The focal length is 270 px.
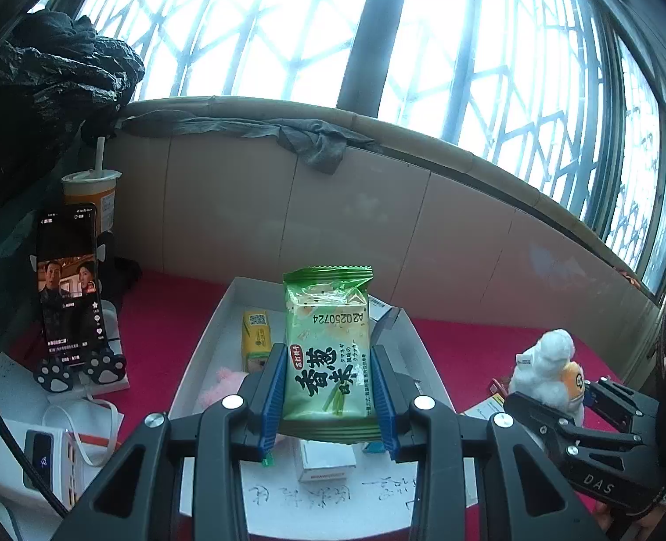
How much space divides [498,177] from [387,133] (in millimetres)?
238

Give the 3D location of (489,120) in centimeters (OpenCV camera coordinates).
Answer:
(42.6, -41.2, 56.6)

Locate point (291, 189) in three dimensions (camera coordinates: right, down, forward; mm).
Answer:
(-58, -116, 370)

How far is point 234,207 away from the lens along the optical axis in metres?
0.370

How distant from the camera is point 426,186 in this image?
387 mm

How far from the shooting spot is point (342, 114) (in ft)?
1.166

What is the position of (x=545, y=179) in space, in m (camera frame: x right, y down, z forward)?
(0.681, -0.302, 0.638)

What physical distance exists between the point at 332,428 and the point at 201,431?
5.5 cm

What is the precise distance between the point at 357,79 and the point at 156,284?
50.3 centimetres

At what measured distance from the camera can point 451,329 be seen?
0.467 m

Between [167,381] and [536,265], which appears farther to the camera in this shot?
[536,265]

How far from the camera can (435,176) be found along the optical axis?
0.382 m

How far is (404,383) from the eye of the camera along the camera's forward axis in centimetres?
8.9

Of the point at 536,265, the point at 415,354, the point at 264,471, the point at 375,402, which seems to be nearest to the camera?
the point at 375,402

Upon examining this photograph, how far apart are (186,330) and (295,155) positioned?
0.891ft

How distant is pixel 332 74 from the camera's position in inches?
18.96

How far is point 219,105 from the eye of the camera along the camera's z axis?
1.046 feet

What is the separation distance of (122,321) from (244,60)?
57.0 centimetres

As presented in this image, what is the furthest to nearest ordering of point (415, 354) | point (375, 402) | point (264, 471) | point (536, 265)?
point (536, 265) > point (415, 354) > point (264, 471) > point (375, 402)

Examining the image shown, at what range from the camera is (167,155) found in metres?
0.324

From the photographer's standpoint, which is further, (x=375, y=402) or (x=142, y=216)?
(x=142, y=216)

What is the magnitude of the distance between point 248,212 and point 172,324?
0.190m

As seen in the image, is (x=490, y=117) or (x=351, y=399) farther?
(x=490, y=117)
